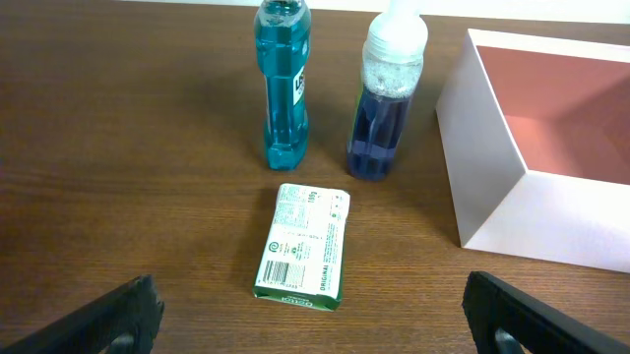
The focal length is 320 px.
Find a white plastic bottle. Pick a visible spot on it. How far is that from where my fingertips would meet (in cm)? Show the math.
Where the fingertips would meet: pixel (313, 290), depth ≈ 9.5 cm
White plastic bottle: pixel (395, 44), depth ≈ 21.2 cm
Forward = object depth - fingertip depth = 21.2 - 9.5 = 11.7 cm
Right of the fingertips ≈ 5.3 cm
Down from the fingertips ≈ -12.2 cm
Straight-line distance = √(forward² + right² + down²) = √(11.7² + 5.3² + (-12.2)²) = 17.7 cm
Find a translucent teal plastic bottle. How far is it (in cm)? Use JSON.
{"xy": [283, 16], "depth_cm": 20.3}
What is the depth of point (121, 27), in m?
0.476
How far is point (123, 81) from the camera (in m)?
0.383
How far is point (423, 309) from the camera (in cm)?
22.1
